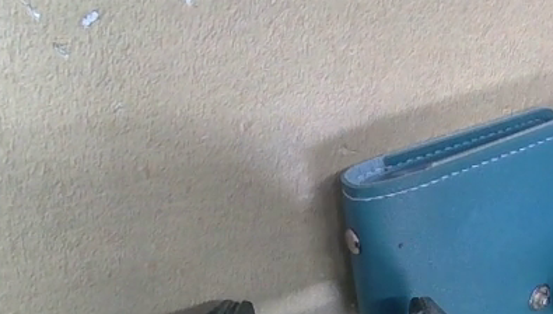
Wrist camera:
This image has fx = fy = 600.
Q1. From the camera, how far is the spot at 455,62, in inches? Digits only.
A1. 6.2

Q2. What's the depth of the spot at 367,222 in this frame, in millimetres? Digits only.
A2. 140

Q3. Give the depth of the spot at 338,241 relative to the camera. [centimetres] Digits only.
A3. 15.7

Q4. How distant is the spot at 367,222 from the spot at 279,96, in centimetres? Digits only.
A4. 3.6

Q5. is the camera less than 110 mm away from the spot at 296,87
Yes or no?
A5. No.

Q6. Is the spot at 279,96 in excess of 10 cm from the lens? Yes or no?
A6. Yes.

